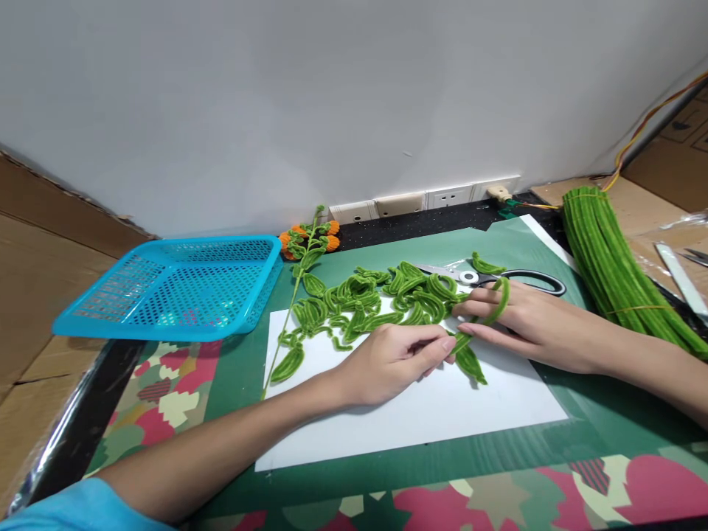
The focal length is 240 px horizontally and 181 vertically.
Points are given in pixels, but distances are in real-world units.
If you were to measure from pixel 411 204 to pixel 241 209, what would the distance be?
300mm

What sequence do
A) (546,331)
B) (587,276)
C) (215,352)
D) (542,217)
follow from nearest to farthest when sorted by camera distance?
(546,331)
(587,276)
(215,352)
(542,217)

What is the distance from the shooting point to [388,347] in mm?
218

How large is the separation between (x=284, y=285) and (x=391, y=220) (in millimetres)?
248

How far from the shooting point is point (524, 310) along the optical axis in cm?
20.4

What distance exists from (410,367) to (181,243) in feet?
1.52

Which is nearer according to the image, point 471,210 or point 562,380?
point 562,380

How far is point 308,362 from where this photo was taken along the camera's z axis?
11.54 inches

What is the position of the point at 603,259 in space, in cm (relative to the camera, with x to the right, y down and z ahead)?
(30.2, -1.0, 26.1)

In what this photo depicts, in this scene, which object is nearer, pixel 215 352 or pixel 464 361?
pixel 464 361

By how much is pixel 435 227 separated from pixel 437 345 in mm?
276

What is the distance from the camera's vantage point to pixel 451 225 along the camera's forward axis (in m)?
0.40

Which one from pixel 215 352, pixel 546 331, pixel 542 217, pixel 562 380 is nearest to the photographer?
pixel 546 331

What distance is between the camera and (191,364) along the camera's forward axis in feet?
1.07

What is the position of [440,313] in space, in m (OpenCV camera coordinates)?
(0.106, 0.078, 0.283)

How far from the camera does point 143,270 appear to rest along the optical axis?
44.4 cm

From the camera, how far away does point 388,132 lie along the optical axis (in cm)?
33.1

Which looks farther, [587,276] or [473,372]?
[587,276]

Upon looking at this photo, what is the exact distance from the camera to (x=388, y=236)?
41.4cm

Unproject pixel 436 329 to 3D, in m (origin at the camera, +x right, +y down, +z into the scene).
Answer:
(0.083, 0.085, 0.232)

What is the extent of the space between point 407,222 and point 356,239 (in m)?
0.10

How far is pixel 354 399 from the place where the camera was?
0.21 metres

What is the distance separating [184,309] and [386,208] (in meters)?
0.40
